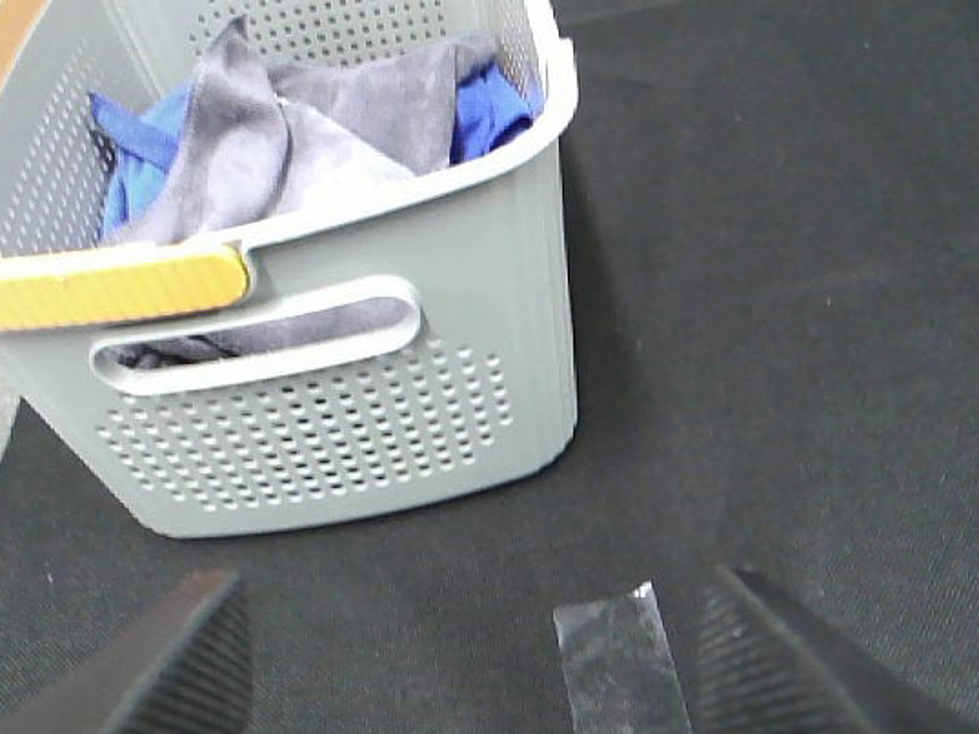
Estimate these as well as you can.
Please give the horizontal and the vertical move that line up the jaws with the towel near (x=321, y=137).
A) left: 77 mm and down: 30 mm
B) right: 77 mm and up: 30 mm
C) left: 77 mm and up: 30 mm
D) right: 77 mm and down: 30 mm
=> C
